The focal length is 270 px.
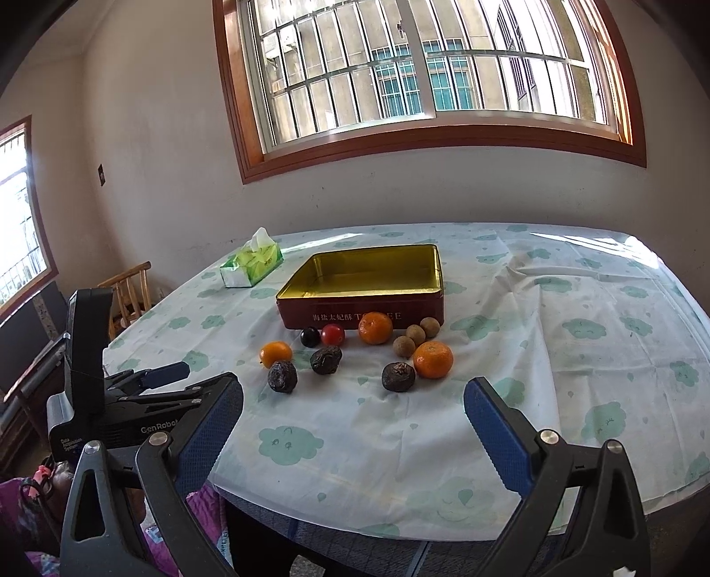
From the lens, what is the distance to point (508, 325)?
0.311 meters

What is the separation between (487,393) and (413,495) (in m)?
0.135

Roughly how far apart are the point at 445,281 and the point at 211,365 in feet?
1.288

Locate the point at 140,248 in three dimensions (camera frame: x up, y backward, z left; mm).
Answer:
(421, -1639, 1688)

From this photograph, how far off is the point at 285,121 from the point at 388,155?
0.596m

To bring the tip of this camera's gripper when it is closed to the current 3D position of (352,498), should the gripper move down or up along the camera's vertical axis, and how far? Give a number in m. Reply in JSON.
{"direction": "down", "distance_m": 0.117}

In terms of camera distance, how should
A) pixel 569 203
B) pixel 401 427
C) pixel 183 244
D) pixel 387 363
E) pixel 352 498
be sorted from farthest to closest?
pixel 183 244, pixel 569 203, pixel 387 363, pixel 401 427, pixel 352 498

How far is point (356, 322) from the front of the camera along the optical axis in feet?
1.195

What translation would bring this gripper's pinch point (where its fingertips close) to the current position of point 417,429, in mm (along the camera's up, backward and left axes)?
(-77, -90, -55)

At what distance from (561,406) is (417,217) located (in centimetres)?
74.7

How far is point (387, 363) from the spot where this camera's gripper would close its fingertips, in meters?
0.180

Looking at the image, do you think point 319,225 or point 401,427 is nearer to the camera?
point 401,427

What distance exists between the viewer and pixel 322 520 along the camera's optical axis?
0.160 metres

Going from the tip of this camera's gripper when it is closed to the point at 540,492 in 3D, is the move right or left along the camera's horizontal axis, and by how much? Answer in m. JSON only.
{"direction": "right", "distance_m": 0.044}

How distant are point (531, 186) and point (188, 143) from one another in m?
1.455

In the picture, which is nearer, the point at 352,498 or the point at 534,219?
the point at 352,498

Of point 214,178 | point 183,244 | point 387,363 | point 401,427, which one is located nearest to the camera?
point 401,427

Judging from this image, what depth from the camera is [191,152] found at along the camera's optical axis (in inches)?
39.77

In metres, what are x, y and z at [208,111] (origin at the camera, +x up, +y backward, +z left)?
(0.848, -0.867, 0.649)

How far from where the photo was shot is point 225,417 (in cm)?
8.9

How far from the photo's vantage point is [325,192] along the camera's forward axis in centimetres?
91.4

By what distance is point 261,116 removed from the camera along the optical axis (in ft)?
3.084

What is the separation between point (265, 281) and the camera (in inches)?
22.86

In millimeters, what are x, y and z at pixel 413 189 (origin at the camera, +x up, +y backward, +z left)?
(355, -797, -188)

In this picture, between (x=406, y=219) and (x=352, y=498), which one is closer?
(x=352, y=498)

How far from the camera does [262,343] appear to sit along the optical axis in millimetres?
378

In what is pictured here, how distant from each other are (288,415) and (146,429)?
0.523ft
